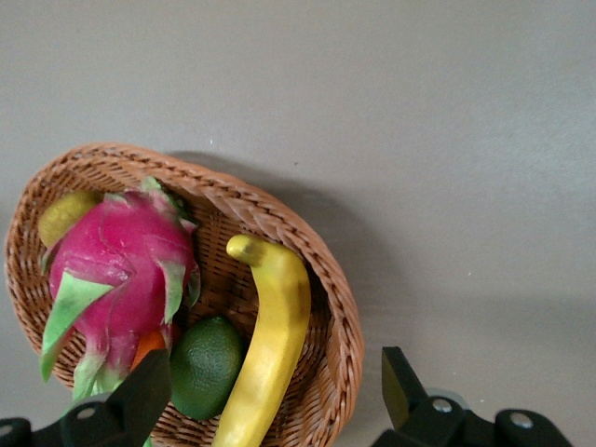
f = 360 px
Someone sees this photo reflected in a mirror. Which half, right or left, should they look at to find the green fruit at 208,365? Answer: right
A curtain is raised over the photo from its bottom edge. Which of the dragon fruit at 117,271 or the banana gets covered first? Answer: the banana
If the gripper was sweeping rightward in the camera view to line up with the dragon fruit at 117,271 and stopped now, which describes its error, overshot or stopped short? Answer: overshot
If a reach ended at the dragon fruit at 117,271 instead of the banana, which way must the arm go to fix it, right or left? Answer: right
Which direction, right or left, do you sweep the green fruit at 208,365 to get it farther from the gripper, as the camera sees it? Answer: left
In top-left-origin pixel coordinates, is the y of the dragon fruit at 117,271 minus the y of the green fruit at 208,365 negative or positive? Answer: negative
